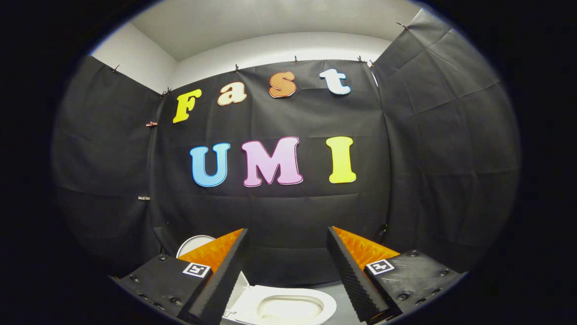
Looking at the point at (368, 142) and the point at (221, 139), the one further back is the point at (221, 139).
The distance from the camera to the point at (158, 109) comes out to 121.7 cm.
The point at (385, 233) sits 77.7 cm from the camera.
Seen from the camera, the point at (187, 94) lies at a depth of 117.9 cm.
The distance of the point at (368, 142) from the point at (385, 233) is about 64.8 cm.
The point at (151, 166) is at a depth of 105.5 cm.
